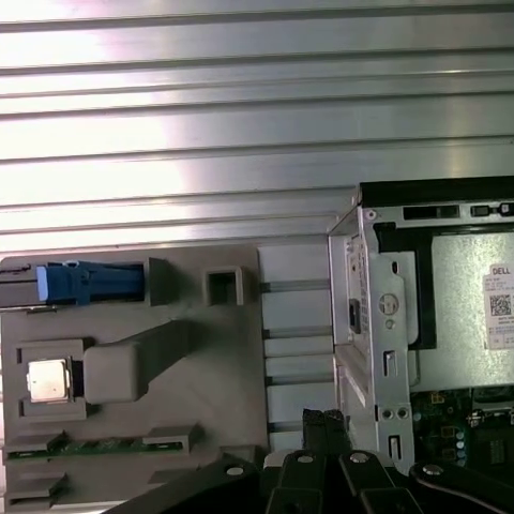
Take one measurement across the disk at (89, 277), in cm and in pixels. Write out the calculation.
Real span: about 2.4 cm
Opposite edges: (89, 262), (89, 303)
Apparent span = 303 - 262 = 41 px
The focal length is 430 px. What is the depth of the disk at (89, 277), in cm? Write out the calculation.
Depth = focal length * real span / apparent span = 430 * 2.4 / 41 = 25.2 cm
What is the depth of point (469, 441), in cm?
34.3
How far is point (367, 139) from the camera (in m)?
0.368
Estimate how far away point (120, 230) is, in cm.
36.1
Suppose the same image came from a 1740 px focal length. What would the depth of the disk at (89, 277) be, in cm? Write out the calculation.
Depth = focal length * real span / apparent span = 1740 * 2.4 / 41 = 101.9 cm
